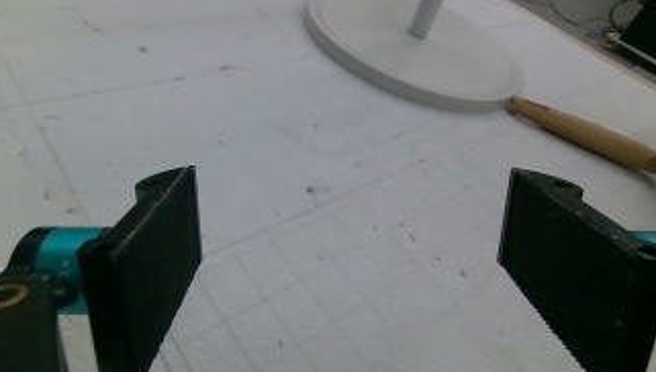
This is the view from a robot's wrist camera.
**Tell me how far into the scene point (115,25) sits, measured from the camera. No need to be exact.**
Around 30 centimetres

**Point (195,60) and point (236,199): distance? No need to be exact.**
Around 13 centimetres

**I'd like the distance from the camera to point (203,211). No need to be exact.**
Around 21 centimetres

